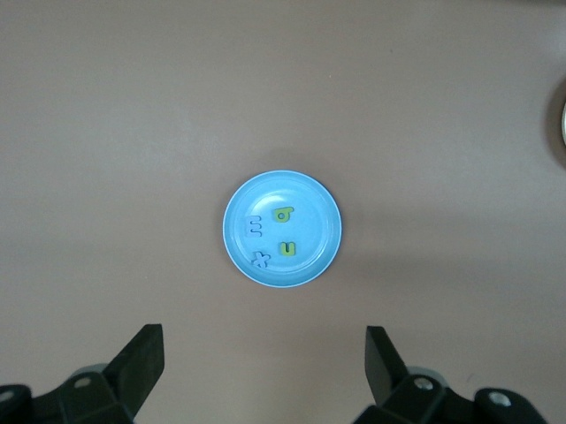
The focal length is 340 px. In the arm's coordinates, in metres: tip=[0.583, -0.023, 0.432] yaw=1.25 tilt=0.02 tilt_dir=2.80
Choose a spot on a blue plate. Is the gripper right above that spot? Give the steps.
Blue plate: pixel (281, 229)
Going straight down, the gripper lands at: (280, 233)
Gap right in the image ~ 0.003 m
Gap up in the image ~ 0.008 m
Image right, in the arm's axes = (cos(yaw), sin(yaw)) = (cos(1.25), sin(1.25)) = (0.315, 0.949)
Image up, in the arm's axes = (-sin(yaw), cos(yaw)) = (-0.949, 0.315)
Move = gap right * image right + gap up * image up = 0.003 * (0.315, 0.949) + 0.008 * (-0.949, 0.315) = (-0.007, 0.005) m
New position = tip + move = (0.583, -0.023) + (-0.007, 0.005) = (0.576, -0.018) m
Length of the move = sqrt((-0.007)**2 + 0.005**2) = 0.009 m
Lined up (within 0.02 m)? 0.009 < 0.02, so yes
